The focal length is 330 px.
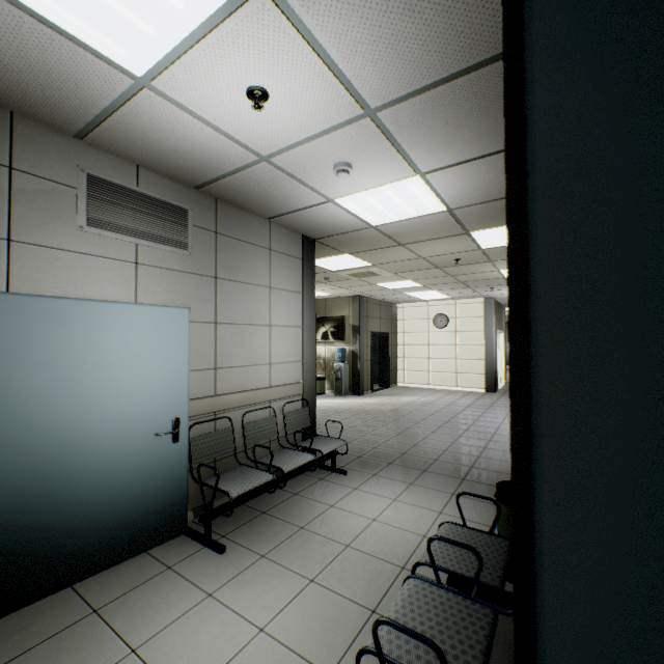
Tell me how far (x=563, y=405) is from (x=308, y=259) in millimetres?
4764

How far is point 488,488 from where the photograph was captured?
13.0ft

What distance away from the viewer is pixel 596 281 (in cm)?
26

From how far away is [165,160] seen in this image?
282 centimetres

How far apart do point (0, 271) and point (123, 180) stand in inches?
46.1

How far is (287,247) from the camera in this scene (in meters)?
4.54

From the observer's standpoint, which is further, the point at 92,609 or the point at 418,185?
the point at 418,185

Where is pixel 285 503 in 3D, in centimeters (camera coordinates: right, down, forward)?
(-50, 185, 358)

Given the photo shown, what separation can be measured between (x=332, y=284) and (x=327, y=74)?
7036 millimetres

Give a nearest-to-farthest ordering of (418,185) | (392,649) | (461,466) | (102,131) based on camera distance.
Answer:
(392,649) → (102,131) → (418,185) → (461,466)

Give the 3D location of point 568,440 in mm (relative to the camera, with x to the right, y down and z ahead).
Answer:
(187, 86, 263)

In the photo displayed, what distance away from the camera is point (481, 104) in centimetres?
217

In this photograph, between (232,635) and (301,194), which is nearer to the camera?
(232,635)

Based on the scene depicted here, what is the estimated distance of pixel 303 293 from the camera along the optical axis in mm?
4762

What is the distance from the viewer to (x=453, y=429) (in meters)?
6.65

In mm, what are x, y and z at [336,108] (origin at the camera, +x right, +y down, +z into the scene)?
(31, -1482, 2201)

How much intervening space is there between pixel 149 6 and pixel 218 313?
2.46 meters

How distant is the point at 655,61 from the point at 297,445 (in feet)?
13.5

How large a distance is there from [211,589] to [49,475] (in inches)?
53.6

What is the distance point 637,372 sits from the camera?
0.79 feet

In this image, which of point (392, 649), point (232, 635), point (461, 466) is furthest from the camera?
point (461, 466)

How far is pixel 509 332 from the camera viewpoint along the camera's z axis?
0.34 metres
